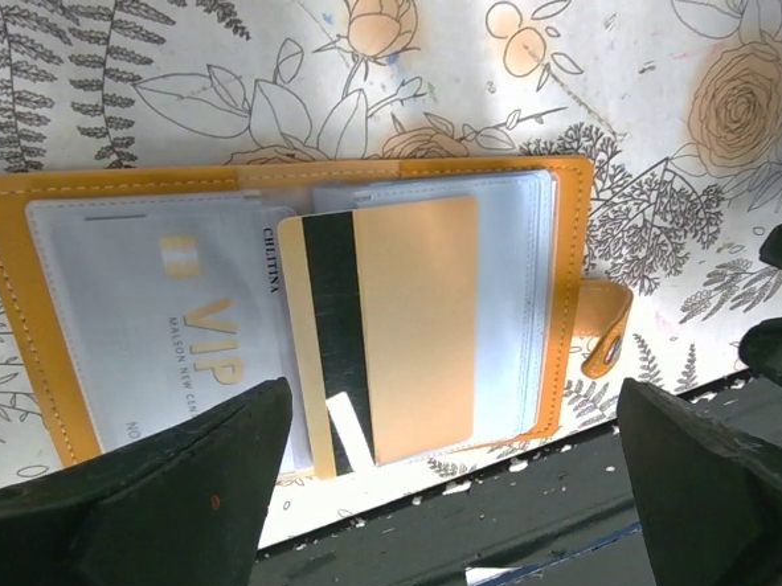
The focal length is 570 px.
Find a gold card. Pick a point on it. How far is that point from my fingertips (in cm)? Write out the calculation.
Where the fingertips would meet: at (457, 395), depth ≈ 14.9 cm
Gold card: at (412, 318), depth ≈ 17.7 cm
Ahead = object depth − fingertip depth = 17.7 − 14.9 = 2.8 cm
Right of the fingertips ≈ -1.5 cm
Down from the fingertips ≈ -2.0 cm
Straight-line distance = √(ahead² + right² + down²) = √(2.8² + (-1.5)² + (-2.0)²) = 3.8 cm
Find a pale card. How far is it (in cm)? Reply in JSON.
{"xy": [167, 332], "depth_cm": 16.0}
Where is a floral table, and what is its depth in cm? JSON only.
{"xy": [643, 52], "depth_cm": 16.3}
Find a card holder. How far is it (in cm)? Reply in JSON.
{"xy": [3, 266], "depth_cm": 14.0}
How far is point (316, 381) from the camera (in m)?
0.178
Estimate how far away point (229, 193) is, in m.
0.148
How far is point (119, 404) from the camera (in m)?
0.165
